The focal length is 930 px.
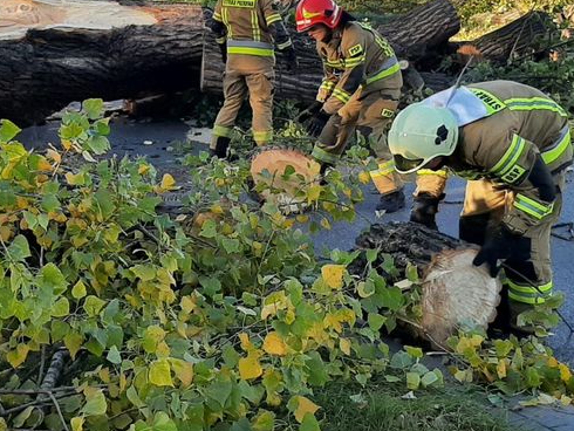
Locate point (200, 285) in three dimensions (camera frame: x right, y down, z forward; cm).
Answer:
(-36, 29, 396)

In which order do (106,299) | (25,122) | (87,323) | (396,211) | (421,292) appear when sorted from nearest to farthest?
(87,323) → (106,299) → (421,292) → (396,211) → (25,122)

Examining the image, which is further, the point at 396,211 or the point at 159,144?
the point at 159,144

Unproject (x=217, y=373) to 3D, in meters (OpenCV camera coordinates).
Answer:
(-0.22, 0.48, 2.93)

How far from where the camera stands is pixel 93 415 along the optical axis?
2.68 meters

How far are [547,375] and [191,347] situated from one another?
164cm

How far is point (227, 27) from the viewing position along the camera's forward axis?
8256 millimetres

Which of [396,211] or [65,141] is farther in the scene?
[396,211]

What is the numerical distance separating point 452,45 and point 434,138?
7542 millimetres

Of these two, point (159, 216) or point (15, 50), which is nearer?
point (159, 216)

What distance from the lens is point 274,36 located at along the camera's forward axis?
27.5 feet

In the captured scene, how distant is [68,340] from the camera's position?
9.43 ft

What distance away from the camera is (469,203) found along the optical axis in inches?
197

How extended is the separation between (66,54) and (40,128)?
1029 mm

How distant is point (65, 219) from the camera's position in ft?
11.1

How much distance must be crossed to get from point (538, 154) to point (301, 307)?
1.80m

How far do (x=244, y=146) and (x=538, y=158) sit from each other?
4581 millimetres

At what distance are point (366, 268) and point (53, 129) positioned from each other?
18.1 feet

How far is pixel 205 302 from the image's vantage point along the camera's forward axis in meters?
3.96

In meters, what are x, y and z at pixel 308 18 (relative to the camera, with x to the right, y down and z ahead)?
(0.17, -1.55, 7.24)

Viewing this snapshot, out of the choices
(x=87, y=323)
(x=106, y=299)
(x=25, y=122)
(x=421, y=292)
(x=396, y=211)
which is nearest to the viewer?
(x=87, y=323)

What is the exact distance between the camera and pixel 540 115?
4.60 m

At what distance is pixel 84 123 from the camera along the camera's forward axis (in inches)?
128
